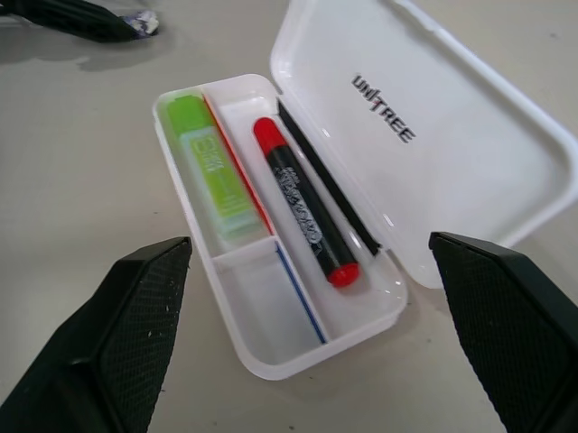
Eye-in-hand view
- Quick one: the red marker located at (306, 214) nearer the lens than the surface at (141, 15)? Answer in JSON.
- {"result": true}
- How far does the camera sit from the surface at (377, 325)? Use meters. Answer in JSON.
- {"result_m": 0.166}
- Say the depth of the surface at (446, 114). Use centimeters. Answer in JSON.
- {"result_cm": 15.9}
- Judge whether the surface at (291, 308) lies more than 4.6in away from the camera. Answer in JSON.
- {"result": true}
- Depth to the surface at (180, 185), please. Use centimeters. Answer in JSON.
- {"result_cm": 20.6}
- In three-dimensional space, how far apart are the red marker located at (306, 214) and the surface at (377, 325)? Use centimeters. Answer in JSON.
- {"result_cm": 6.7}
